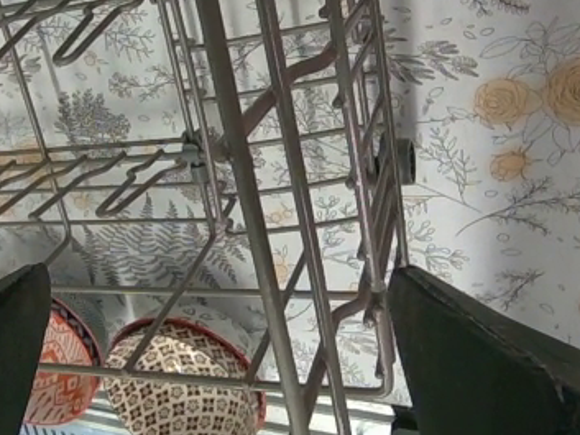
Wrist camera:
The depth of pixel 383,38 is 36.0 cm.
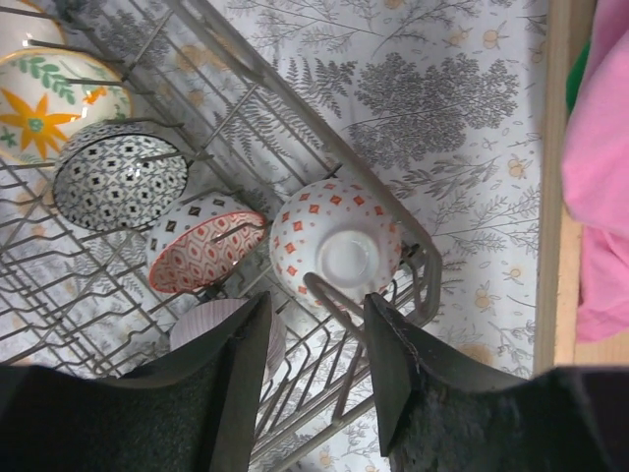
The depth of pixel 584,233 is 31.2 cm.
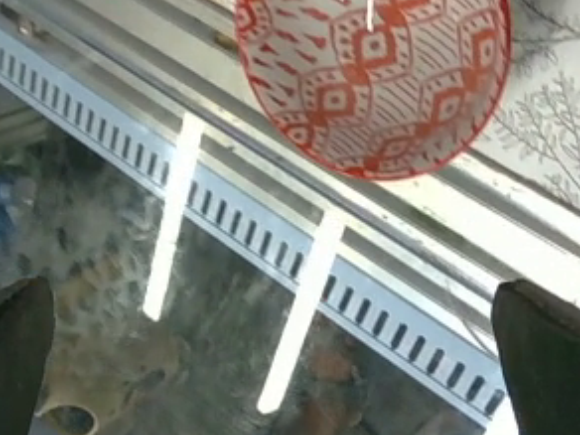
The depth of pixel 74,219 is 54.3 cm.
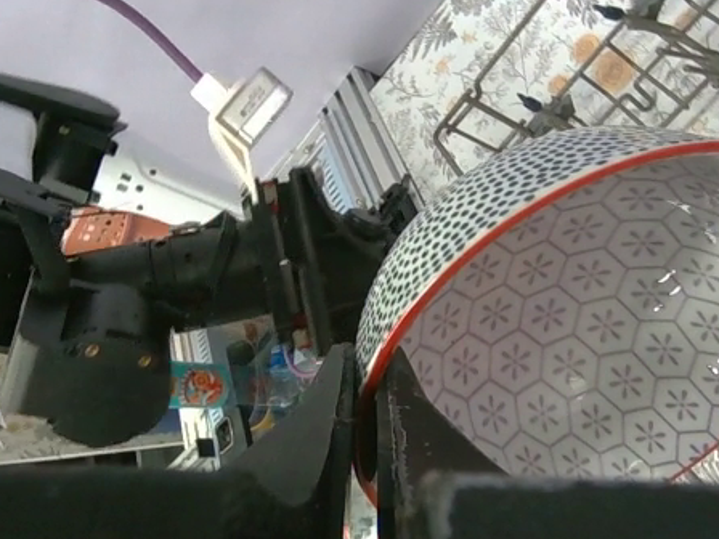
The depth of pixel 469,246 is 10.5 cm.
